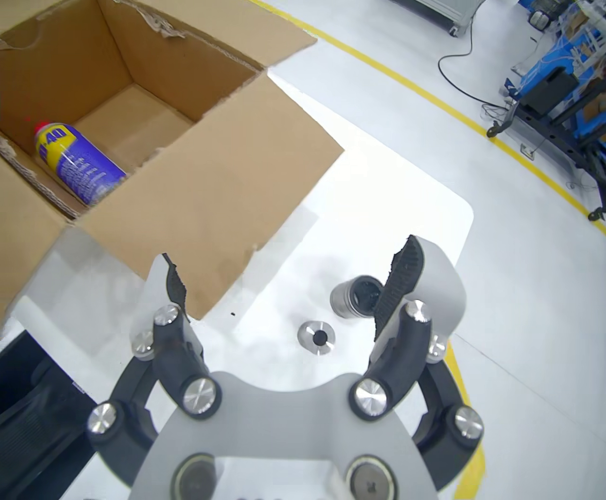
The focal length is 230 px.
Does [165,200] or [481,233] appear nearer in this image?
[165,200]

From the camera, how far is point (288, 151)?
0.743 ft

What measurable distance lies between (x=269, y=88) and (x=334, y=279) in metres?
0.26

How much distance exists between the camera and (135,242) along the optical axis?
0.567ft

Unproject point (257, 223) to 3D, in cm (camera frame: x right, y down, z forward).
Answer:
(-3.2, -1.7, 20.4)

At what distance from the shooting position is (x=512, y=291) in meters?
1.09

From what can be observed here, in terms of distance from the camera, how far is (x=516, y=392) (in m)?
0.91

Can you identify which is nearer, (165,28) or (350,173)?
(165,28)

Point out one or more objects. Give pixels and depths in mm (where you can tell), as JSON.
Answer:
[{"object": "short metal cylinder", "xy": [352, 296], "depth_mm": 266}, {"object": "can", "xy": [76, 163], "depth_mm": 269}, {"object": "small metal ring", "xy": [315, 336]}]

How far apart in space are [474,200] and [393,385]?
1.62 meters

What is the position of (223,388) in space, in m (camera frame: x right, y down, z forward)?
(-0.019, 0.040, 0.061)

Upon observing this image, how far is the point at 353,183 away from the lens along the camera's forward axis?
0.40 meters

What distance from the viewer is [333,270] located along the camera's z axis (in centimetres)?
34.6

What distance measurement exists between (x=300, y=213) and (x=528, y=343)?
1.42 meters

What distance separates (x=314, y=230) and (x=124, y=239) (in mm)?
251

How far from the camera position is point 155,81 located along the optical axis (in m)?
0.36

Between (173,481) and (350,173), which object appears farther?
(350,173)

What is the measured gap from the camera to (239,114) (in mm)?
219
